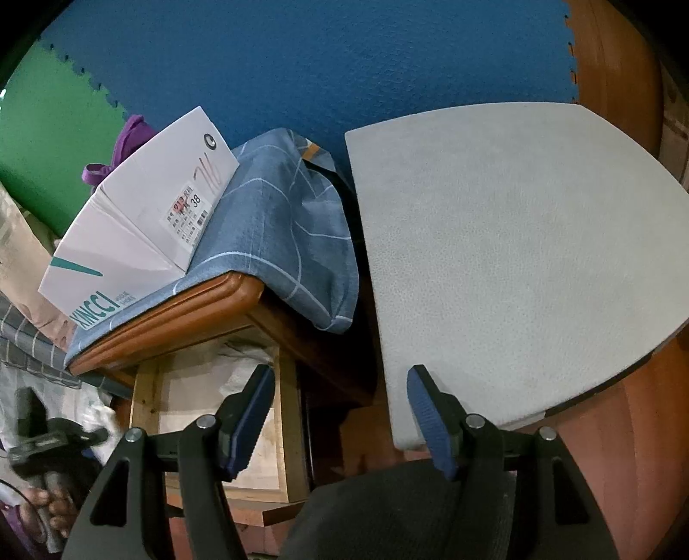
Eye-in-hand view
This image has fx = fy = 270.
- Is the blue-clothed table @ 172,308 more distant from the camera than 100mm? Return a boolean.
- true
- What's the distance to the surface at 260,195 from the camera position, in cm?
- 24.8cm
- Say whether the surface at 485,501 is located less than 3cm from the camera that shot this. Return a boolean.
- false
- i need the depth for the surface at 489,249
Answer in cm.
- 14.9cm
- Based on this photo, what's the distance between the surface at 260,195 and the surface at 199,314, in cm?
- 13.5cm
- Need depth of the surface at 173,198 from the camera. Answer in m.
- 0.200m
